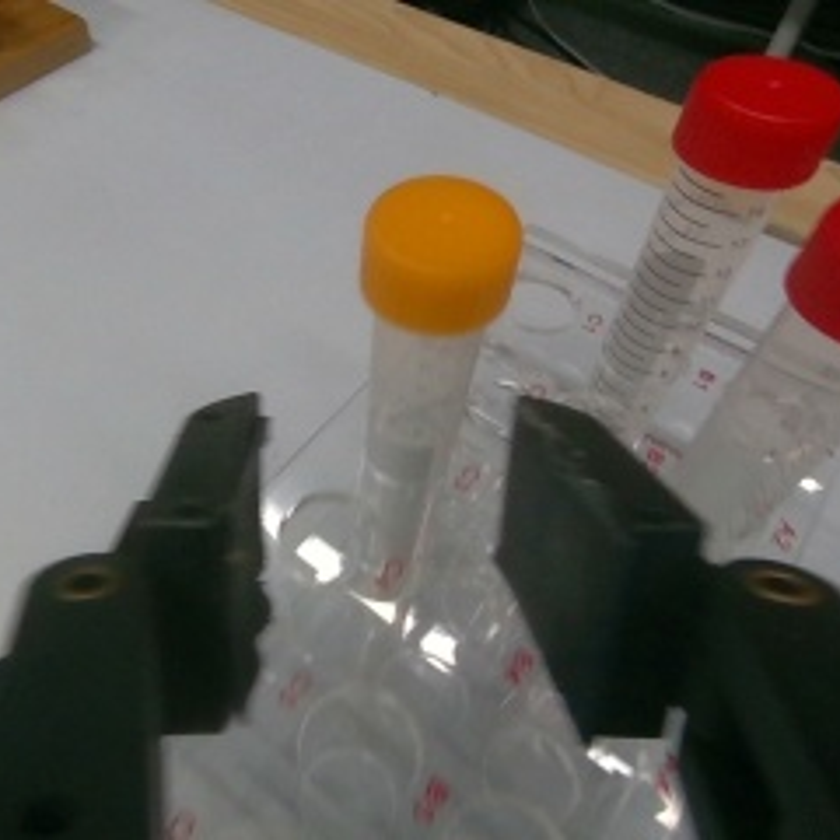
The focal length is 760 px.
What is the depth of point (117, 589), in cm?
6.9
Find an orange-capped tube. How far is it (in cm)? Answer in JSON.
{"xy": [442, 229], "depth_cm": 9.8}
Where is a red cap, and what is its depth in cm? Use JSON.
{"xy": [761, 120], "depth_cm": 10.5}
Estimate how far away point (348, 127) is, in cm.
32.1
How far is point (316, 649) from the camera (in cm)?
12.0
